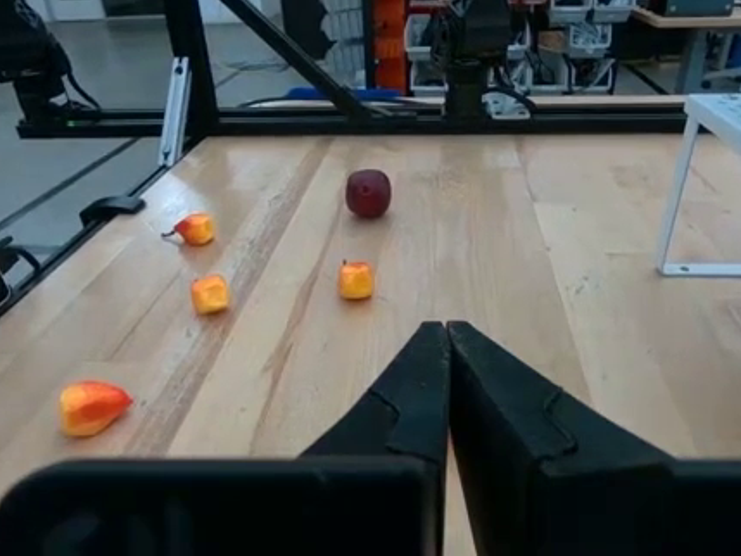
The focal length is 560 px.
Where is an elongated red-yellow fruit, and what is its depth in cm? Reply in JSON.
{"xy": [95, 401], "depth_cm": 31.0}
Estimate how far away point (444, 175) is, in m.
0.626
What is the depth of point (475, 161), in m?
0.660
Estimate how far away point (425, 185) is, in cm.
60.4
